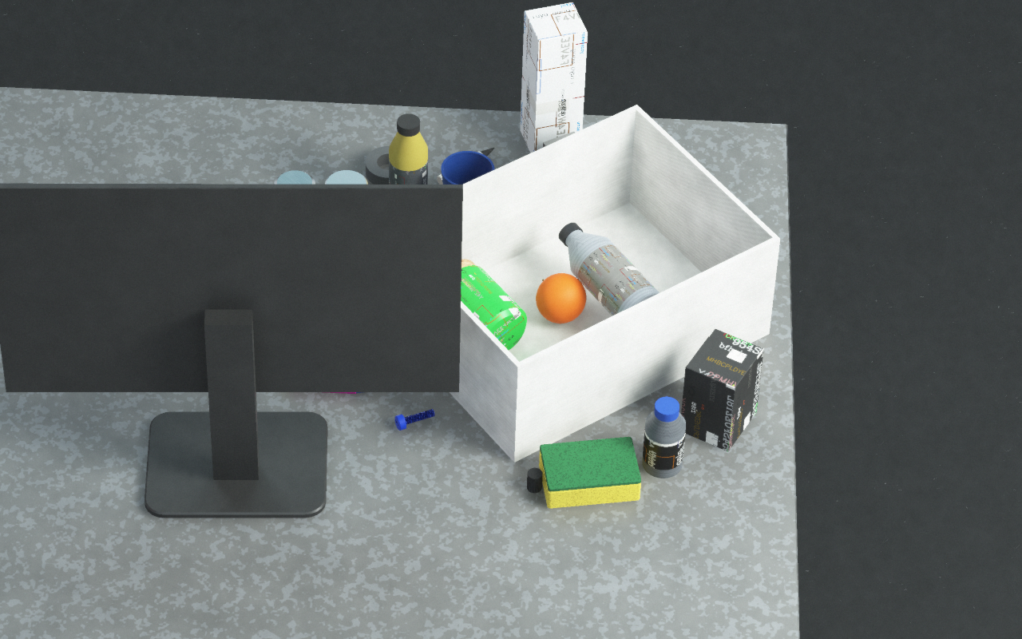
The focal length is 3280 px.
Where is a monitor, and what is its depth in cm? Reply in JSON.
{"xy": [231, 317], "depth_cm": 381.5}
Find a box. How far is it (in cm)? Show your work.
Pixel: (722, 389)
Edge pixels: (700, 439), (741, 339)
Size in the image = sqrt((741 - 700)^2 + (439 - 339)^2) = 108 px
Physical size: about 13.7 cm
Depth = focal length * physical size / size in the image = 3280 * 13.7 / 108 = 416.1 cm
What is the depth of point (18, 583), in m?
3.888
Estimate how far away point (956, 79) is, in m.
5.572
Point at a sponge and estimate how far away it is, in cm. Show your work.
Pixel: (589, 472)
Edge pixels: (543, 476), (638, 468)
Size in the image = sqrt((638 - 543)^2 + (476 - 468)^2) = 95 px
Physical size: about 11.6 cm
Depth = focal length * physical size / size in the image = 3280 * 11.6 / 95 = 400.5 cm
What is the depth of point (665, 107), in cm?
550.3
